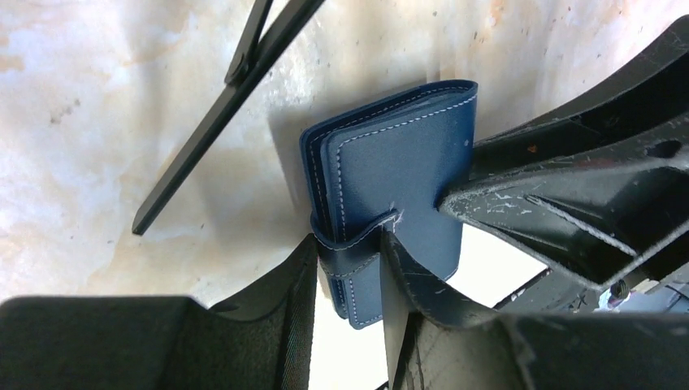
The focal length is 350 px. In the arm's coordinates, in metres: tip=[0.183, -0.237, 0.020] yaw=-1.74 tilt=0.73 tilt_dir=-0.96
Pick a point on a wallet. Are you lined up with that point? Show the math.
Wallet: pixel (386, 153)
Going straight down, the gripper lands at: (350, 240)
Error right in the picture ≈ 0.007 m
Error up in the picture ≈ 0.040 m
Picture right, in the arm's axes = (cos(yaw), sin(yaw)) = (cos(-1.74), sin(-1.74)) = (-0.168, -0.986)
Picture up, in the arm's axes = (-sin(yaw), cos(yaw)) = (0.986, -0.168)
Move = error right × picture right + error up × picture up = 0.007 × (-0.168, -0.986) + 0.040 × (0.986, -0.168) = (0.038, -0.014) m
New position = tip + move = (0.183, -0.237) + (0.038, -0.014) = (0.221, -0.251) m
Distance to move = √(0.038² + (-0.014)²) = 0.040 m
Lined up (within 0.02 m)? 0.040 ≥ 0.02, so no
